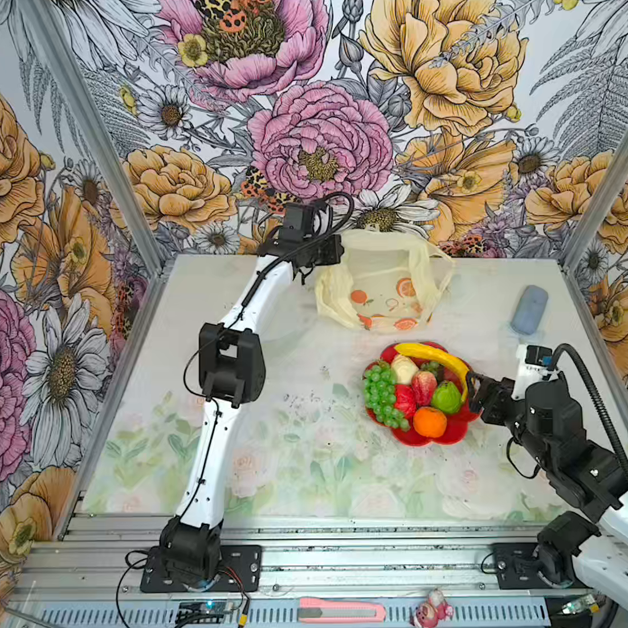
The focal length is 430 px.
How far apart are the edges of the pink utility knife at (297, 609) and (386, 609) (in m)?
0.147
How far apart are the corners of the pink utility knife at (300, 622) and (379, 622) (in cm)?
13.1
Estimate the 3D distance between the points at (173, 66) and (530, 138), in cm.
79.3
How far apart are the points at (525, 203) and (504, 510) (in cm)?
74.3
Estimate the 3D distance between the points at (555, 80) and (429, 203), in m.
0.376
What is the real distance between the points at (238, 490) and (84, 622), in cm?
30.0
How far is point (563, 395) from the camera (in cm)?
58.4
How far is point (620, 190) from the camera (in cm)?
105.4
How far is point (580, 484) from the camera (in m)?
0.553
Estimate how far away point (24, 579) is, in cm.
74.9
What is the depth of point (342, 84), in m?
0.904
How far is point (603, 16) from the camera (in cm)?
81.1
